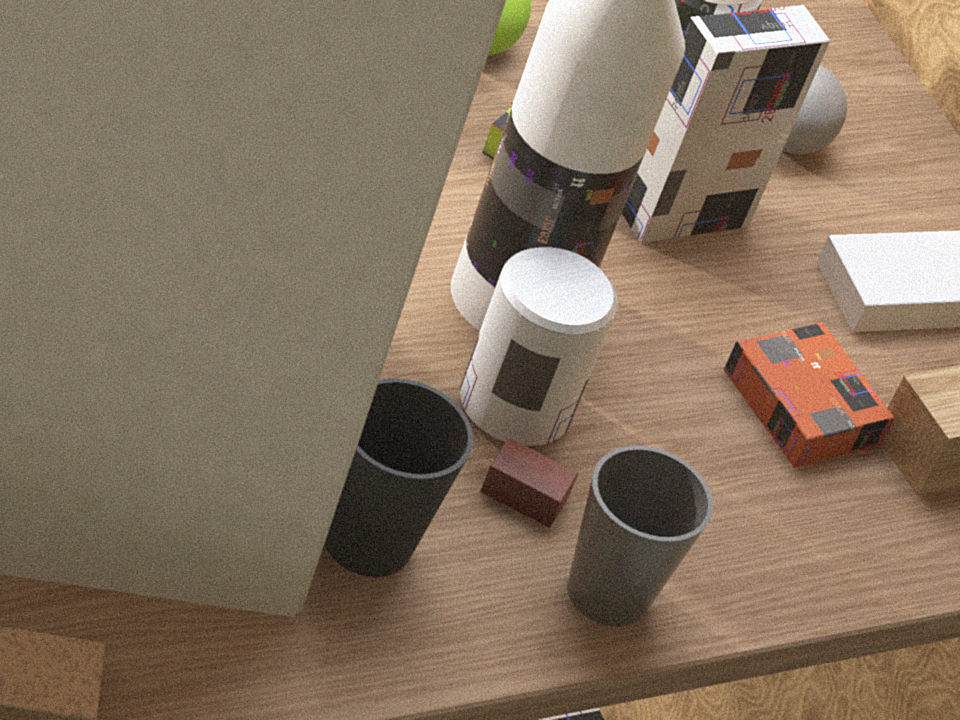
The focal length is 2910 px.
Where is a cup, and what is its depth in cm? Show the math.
Location: (389, 498)
Endpoints: (371, 576), (433, 388)
Size in pixels = √((433 − 371)² + (576 − 388)²) = 198 px
Real size ≈ 11.8 cm
Distance = focal length × real size ÷ size in pixels = 2910 × 11.8 ÷ 198 = 173.4 cm
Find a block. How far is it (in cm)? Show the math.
Location: (529, 482)
Endpoints: (492, 463), (566, 501)
Size in pixels = √((566 − 492)² + (501 − 463)²) = 83 px
Real size ≈ 5.1 cm
Distance = focal length × real size ÷ size in pixels = 2910 × 5.1 ÷ 83 = 178.8 cm
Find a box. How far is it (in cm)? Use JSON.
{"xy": [724, 122], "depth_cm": 193.3}
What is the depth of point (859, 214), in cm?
207.6
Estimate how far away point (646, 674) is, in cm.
172.6
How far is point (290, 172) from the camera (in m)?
1.441
